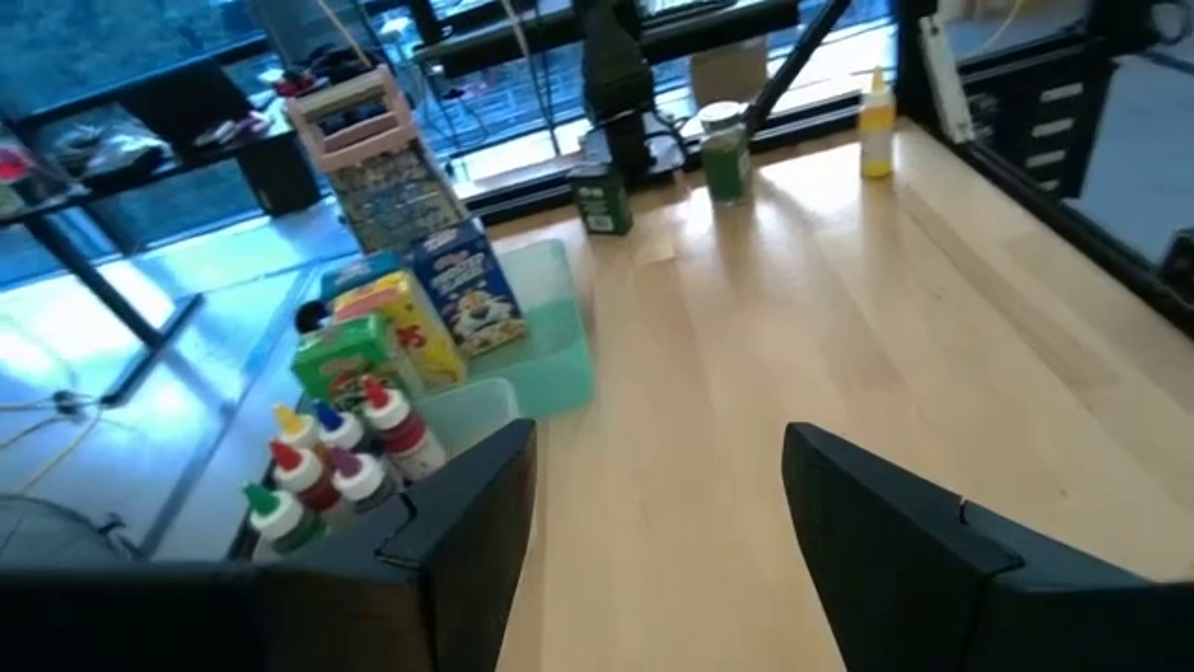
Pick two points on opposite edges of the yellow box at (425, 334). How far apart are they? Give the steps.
Actual size ≈ 11.5 cm
Edges: (360, 288), (463, 362)
Size in the image = √((463 − 360)² + (362 − 288)²) = 127 px
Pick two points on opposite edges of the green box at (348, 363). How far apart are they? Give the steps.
Actual size ≈ 7.8 cm
Edges: (303, 384), (395, 343)
Size in the image = √((395 − 303)² + (384 − 343)²) = 101 px
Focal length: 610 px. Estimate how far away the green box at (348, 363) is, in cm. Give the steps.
Depth = focal length × actual size / size in the image = 610 × 7.8 / 101 = 47.1 cm
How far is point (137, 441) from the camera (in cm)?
215.7
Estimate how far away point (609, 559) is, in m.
0.406
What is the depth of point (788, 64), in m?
0.730
